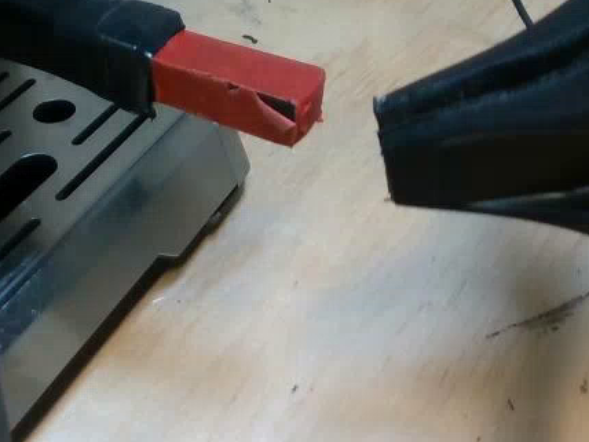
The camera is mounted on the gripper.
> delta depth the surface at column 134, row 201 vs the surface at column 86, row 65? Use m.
around 0.099m
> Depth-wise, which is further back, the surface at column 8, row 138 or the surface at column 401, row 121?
the surface at column 8, row 138
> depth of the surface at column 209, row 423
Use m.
around 0.327m
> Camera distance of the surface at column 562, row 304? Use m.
around 0.372m
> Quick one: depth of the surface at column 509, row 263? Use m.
around 0.391m
